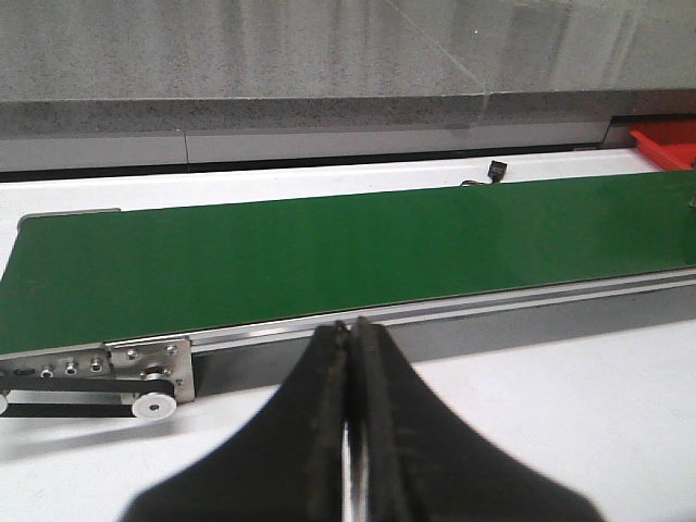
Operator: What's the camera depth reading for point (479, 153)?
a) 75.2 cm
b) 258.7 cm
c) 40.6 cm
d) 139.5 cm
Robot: a) 75.2 cm
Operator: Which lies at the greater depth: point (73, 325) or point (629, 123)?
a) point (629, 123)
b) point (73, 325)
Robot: a) point (629, 123)
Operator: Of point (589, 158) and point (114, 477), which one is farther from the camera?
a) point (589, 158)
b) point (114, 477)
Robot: a) point (589, 158)
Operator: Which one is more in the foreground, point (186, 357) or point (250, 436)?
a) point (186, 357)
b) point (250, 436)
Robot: b) point (250, 436)
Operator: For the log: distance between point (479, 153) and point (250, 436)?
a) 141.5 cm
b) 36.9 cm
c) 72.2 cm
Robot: c) 72.2 cm
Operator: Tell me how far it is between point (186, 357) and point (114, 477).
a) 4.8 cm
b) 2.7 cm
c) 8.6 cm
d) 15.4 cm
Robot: c) 8.6 cm
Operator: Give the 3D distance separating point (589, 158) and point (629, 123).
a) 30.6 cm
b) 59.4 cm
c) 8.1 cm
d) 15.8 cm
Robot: c) 8.1 cm
